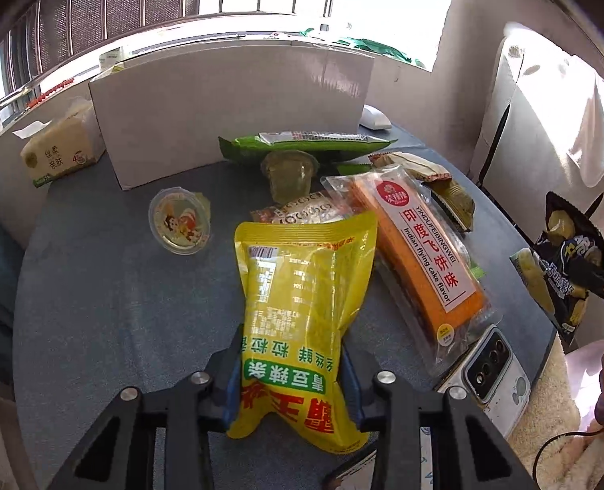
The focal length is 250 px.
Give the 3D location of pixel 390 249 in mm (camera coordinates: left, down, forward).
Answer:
(-57, 2, 151)

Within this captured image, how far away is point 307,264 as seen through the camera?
11.6 centimetres

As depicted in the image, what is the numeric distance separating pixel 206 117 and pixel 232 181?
6.8 centimetres

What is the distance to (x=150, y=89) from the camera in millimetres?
143

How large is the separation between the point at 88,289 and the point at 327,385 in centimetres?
17.3

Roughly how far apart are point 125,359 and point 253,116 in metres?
0.23

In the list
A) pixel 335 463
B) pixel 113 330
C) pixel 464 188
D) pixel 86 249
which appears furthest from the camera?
pixel 464 188

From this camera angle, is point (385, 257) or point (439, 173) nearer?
point (385, 257)

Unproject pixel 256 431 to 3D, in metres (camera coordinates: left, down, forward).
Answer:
(0.022, 0.092, 0.095)

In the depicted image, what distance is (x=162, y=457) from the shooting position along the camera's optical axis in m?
0.07

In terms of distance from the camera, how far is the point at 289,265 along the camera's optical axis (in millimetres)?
116

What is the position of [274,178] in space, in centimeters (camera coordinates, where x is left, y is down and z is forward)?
(2.1, -5.3, 19.0)

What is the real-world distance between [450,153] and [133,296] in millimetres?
1125

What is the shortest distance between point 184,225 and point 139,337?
0.08 m

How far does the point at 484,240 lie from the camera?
0.708 feet

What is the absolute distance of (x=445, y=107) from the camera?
0.64 m

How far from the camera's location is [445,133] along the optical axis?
2.448 ft

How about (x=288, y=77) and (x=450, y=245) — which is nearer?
(x=450, y=245)

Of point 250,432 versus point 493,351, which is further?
point 493,351

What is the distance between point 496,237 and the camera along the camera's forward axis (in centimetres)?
22.4

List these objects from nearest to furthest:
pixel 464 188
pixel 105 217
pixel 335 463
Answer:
pixel 335 463, pixel 105 217, pixel 464 188

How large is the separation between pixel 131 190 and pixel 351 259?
0.22 metres

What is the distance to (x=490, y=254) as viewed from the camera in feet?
0.67
